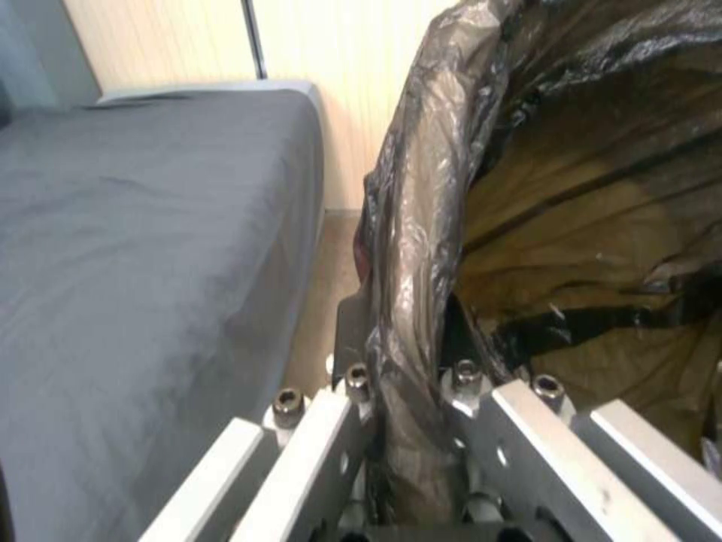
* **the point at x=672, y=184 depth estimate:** 18 cm
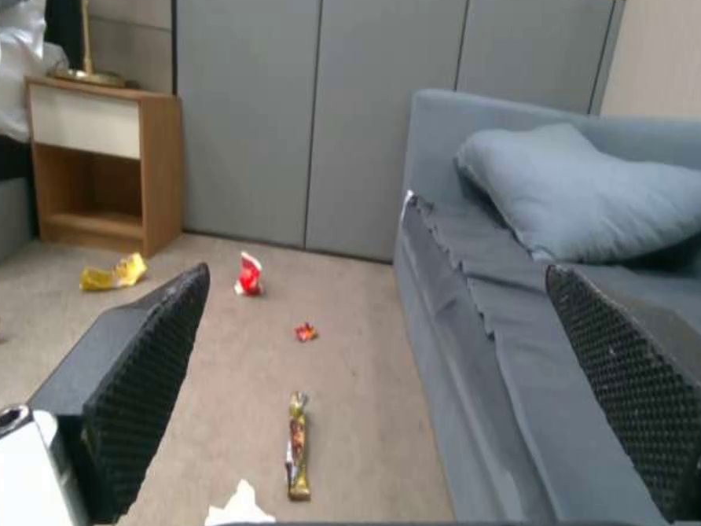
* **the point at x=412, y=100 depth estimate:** 148 cm
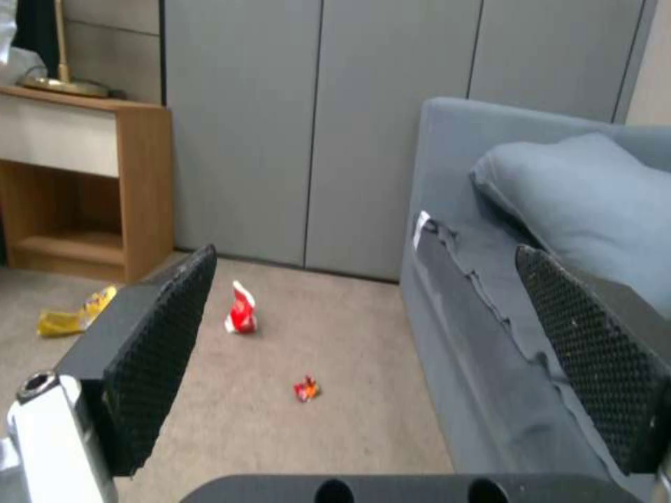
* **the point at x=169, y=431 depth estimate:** 68 cm
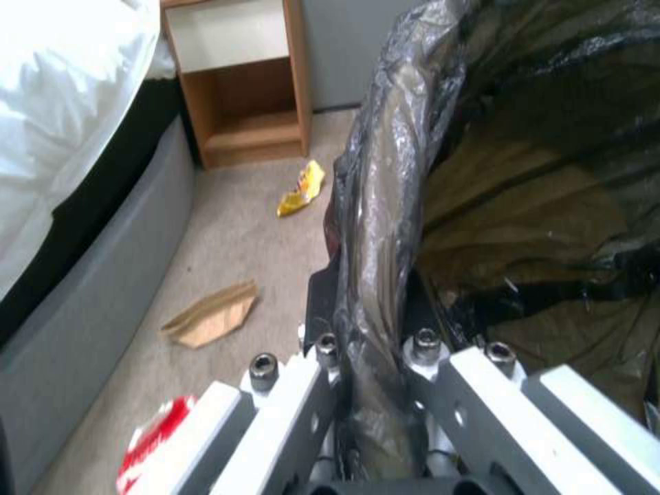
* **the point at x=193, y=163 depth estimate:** 122 cm
